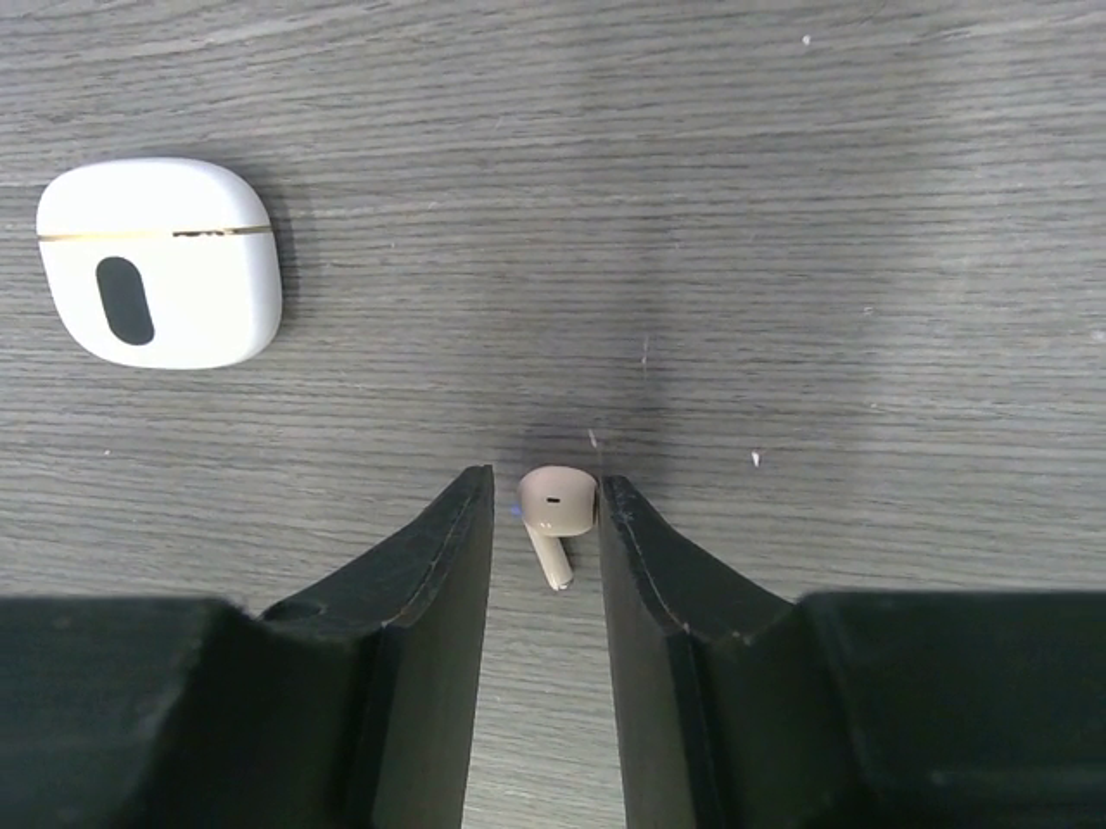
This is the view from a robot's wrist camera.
1. gripper aperture needed for the white charging case?
5.0 centimeters
2. Tell me the distance from the camera to the white charging case.
13.5 centimeters
